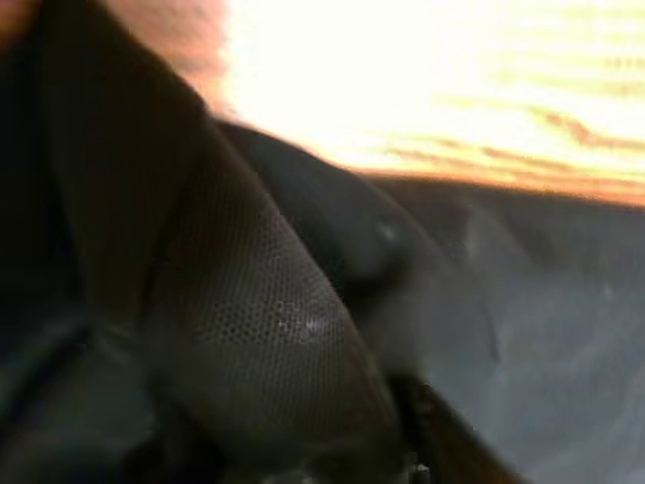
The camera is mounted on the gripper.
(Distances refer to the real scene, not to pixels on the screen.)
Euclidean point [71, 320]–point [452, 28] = 5 inches.
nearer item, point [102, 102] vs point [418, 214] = Point [102, 102].
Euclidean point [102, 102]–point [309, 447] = 3 inches.
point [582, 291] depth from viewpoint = 6 inches.
